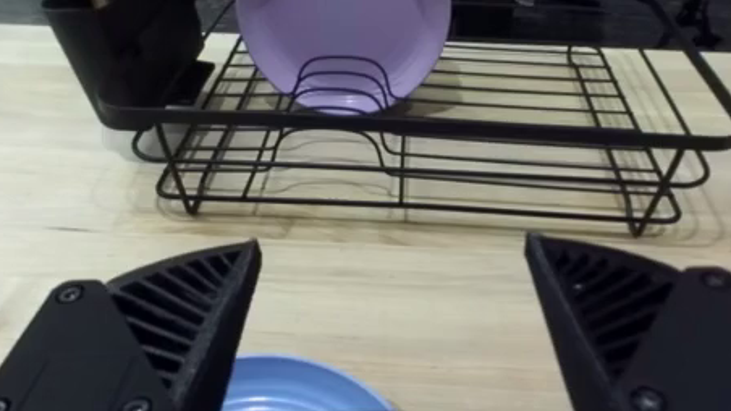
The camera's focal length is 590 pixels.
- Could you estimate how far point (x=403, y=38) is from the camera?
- 0.501m
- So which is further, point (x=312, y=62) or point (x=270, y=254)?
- point (x=312, y=62)
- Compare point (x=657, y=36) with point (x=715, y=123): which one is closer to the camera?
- point (x=715, y=123)
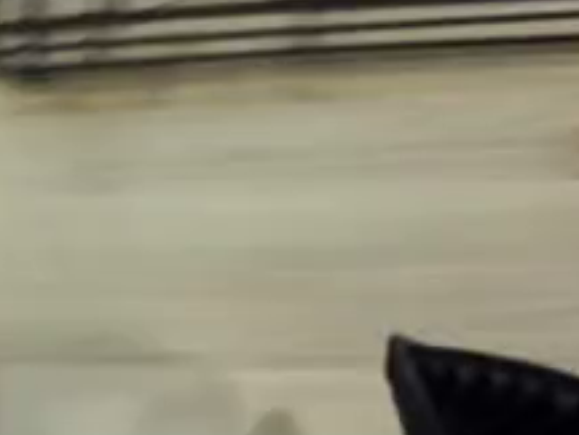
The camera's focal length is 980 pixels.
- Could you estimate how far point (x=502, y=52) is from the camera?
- 0.521m
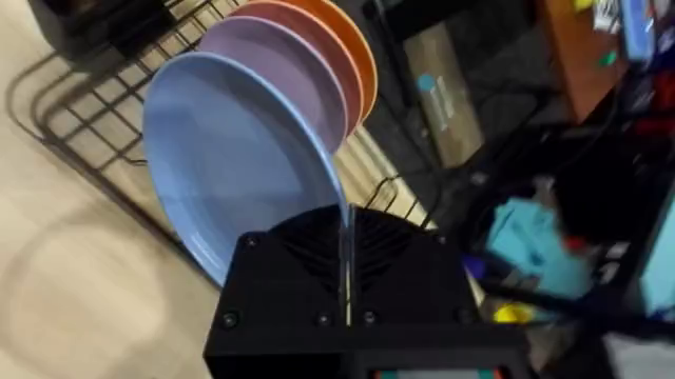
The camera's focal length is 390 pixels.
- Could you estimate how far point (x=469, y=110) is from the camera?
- 2.124m
